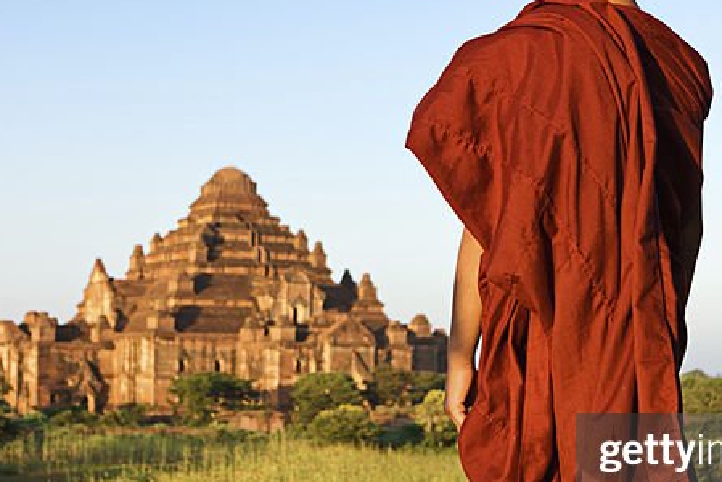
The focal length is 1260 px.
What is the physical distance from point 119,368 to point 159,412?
288 inches

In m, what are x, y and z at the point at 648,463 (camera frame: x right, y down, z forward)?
(0.51, 0.40, 2.21)

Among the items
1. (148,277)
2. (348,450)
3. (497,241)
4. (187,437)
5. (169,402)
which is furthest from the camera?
(148,277)

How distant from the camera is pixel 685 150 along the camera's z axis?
242 cm

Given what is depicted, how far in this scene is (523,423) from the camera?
89.5 inches

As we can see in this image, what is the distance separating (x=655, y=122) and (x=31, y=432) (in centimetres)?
2522

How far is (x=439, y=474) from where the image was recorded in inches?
631

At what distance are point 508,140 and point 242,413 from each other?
128ft

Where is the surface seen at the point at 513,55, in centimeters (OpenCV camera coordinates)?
(28, -34, 229)

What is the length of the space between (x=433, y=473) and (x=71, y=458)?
7.22 meters

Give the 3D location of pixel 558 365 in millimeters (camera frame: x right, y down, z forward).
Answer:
(359, 226, 2270)

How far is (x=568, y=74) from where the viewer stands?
226 centimetres

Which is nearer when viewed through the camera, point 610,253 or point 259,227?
point 610,253

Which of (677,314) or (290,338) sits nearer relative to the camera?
(677,314)

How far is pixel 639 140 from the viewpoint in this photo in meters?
2.29

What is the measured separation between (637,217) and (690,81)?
0.36m

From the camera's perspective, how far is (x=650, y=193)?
2.29 metres

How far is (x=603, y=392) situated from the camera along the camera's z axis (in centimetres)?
224

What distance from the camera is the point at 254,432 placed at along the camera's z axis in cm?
2815

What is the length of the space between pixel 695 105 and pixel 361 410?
27.0m

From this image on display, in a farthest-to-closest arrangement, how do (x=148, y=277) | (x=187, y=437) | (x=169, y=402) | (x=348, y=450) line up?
(x=148, y=277) > (x=169, y=402) > (x=187, y=437) > (x=348, y=450)

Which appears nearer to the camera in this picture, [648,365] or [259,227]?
[648,365]

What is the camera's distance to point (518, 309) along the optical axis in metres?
2.31
